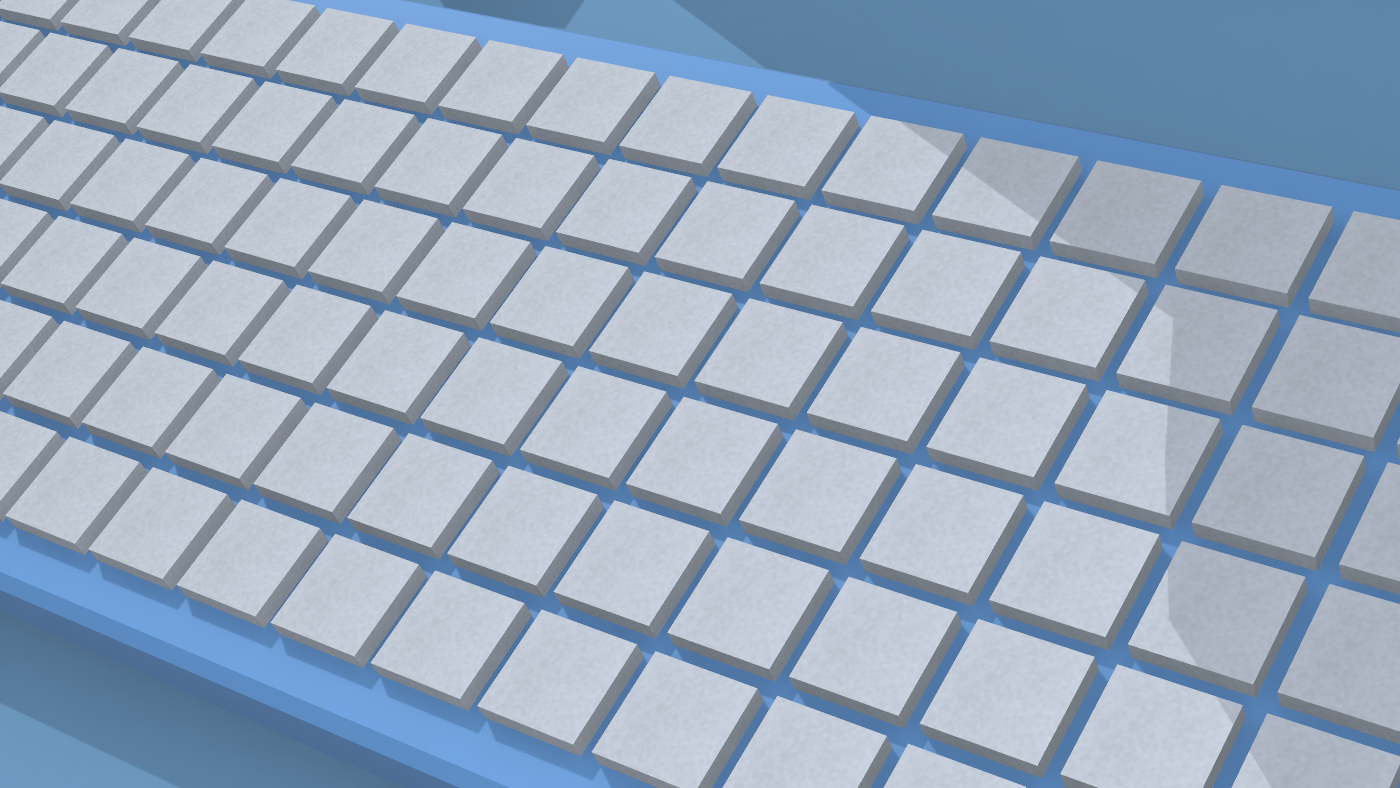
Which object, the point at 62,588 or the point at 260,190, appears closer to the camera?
the point at 62,588

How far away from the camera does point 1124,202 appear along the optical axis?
0.319 m

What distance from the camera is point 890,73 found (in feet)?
1.245

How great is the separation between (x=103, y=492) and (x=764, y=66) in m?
0.132

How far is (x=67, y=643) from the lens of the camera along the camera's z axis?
354mm

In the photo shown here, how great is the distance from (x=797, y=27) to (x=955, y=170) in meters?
0.068

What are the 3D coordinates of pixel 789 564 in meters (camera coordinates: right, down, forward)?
(0.012, 0.022, 0.296)

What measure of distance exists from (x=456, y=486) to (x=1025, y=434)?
0.268 ft

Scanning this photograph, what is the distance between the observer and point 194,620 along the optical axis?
32.6 cm

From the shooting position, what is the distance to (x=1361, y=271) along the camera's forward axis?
29.8cm

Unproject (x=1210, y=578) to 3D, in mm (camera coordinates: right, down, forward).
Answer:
(62, 22, 276)

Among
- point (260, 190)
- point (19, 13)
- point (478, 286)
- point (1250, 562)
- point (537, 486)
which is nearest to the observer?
point (1250, 562)

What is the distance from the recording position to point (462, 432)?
33.0cm

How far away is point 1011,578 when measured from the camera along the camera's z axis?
0.285 metres

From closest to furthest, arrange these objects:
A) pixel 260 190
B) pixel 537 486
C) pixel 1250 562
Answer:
pixel 1250 562 < pixel 537 486 < pixel 260 190

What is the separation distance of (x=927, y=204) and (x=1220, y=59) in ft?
0.198

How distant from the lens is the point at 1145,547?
0.281 m

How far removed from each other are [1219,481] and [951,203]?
0.215ft

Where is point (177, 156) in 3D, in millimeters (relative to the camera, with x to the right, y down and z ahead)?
(-90, -41, 392)

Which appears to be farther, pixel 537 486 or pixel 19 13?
pixel 19 13

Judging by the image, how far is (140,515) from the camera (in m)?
0.339

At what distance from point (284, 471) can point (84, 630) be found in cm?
3.8

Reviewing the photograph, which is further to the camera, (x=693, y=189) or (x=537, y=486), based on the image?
(x=693, y=189)
